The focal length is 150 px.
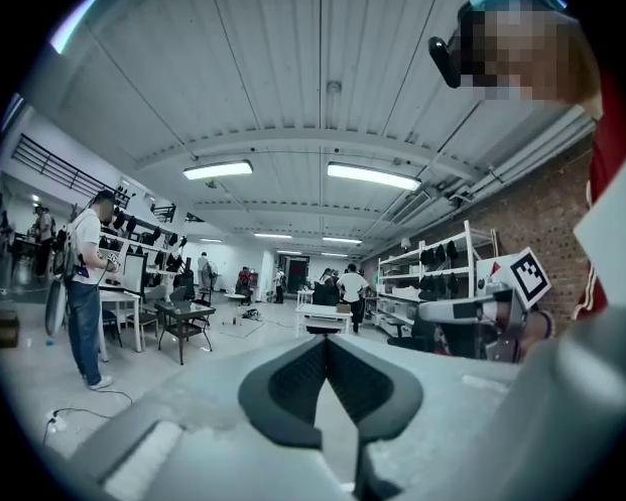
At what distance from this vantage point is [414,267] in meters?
2.575

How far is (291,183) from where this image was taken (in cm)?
266.6

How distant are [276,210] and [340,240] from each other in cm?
190.3

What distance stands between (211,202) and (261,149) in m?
2.509

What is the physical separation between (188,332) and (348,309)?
219.9cm

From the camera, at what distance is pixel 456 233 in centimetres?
201.6

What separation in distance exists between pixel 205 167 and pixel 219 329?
2.878 m

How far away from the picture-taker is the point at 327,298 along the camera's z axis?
2.692 metres

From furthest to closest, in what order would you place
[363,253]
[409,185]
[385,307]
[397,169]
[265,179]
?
[363,253]
[385,307]
[265,179]
[397,169]
[409,185]

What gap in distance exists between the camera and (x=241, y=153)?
76.26 inches

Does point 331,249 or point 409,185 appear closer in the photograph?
point 409,185

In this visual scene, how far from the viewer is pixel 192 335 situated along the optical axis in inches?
60.71

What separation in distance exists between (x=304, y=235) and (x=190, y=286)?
125.92 inches

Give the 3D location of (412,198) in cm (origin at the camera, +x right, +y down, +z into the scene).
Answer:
(148.4, -80.5, 196.9)

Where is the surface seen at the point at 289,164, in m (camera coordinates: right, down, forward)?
(-0.362, -1.314, 2.166)

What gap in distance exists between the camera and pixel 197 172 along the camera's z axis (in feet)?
5.910

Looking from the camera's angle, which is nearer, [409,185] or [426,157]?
[426,157]

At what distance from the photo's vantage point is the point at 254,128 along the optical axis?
4.985ft

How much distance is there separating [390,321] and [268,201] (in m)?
3.756

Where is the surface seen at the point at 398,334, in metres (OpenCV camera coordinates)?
(1.259, 1.236, 1.873)

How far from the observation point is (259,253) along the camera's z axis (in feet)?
15.773

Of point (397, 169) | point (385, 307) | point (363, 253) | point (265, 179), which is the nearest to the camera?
point (397, 169)

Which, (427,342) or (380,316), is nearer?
(427,342)
